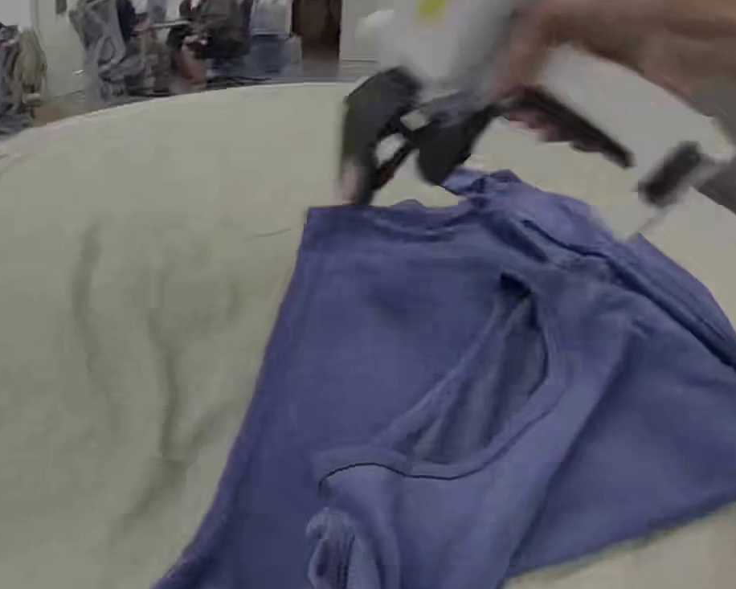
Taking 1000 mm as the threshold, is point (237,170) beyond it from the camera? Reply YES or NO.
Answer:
NO
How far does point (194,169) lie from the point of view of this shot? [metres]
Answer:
0.558 m
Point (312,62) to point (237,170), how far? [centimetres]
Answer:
678.3 cm
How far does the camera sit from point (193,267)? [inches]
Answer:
13.9 in
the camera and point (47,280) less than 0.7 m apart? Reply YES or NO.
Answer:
YES
